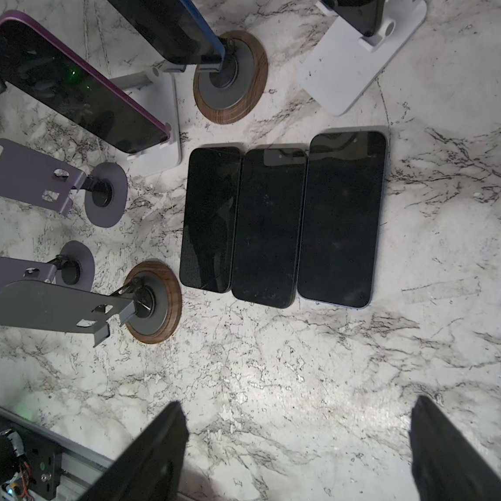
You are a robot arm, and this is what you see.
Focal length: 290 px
Assuming x increases rightward, does the purple phone have a larger x-coordinate than the image's centre pixel?
no
To move the purple phone away from the middle of the image, do I slide it right or left?
left
